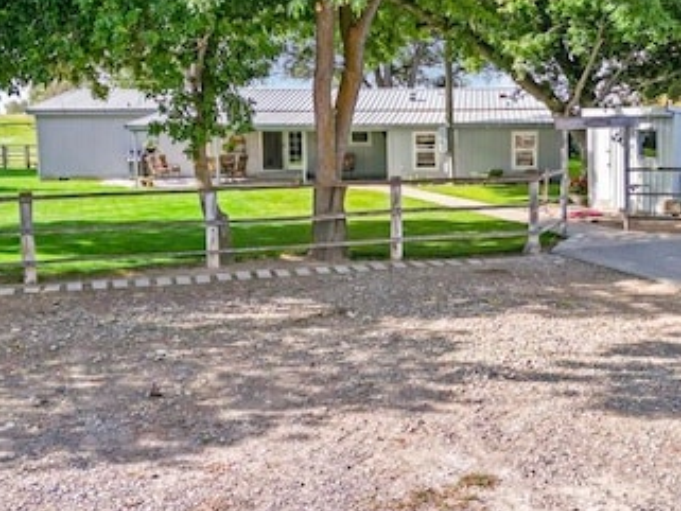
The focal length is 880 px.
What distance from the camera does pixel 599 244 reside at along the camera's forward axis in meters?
11.3

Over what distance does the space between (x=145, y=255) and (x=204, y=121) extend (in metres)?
1.81

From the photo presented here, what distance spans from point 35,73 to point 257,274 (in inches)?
131

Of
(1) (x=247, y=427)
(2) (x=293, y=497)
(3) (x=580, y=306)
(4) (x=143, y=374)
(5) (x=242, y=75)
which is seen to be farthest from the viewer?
(5) (x=242, y=75)

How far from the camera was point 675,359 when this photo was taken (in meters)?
5.80

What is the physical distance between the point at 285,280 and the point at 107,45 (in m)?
3.11

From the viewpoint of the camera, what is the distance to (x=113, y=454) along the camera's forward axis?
4.45m

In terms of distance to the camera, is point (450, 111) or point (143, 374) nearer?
point (143, 374)

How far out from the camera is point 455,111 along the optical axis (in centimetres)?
2811

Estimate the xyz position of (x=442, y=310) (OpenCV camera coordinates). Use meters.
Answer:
(0.89, 0.48, 7.62)

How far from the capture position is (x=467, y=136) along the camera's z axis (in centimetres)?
2749

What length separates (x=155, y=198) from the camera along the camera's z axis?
68.6 feet

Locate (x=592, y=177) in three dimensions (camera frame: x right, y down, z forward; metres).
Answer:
(5.28, -1.64, 17.85)

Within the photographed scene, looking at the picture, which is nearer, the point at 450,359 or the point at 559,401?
the point at 559,401

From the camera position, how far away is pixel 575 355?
5.99 meters

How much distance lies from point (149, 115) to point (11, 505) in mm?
25266

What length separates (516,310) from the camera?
7540mm

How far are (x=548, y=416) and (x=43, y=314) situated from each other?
15.9 ft

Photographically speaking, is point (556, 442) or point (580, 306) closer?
point (556, 442)

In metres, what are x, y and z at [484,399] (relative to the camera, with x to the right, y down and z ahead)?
(0.84, 0.84, 5.08)

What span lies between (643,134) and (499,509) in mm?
13885

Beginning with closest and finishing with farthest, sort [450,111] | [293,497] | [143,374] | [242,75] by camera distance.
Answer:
[293,497]
[143,374]
[242,75]
[450,111]

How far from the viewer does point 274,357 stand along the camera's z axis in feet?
20.4
